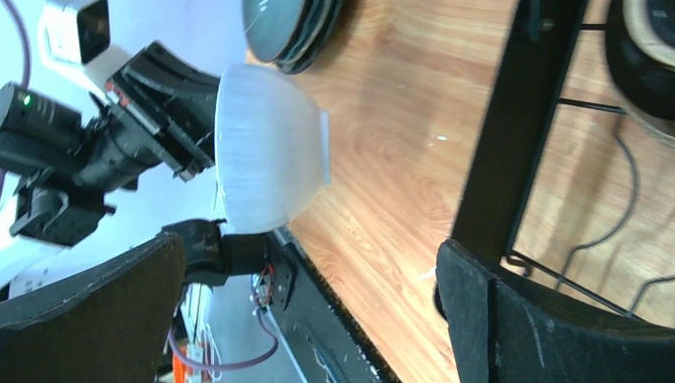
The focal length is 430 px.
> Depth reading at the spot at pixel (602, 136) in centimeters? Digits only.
23.3
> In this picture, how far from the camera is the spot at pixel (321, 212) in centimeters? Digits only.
50.6
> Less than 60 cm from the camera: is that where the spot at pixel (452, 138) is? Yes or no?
yes
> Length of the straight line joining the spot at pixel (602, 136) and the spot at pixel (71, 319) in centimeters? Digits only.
25.3
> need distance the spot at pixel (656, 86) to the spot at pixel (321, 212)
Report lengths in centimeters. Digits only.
38.7
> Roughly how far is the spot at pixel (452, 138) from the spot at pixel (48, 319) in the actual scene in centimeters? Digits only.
29.6
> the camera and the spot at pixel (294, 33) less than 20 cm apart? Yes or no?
no
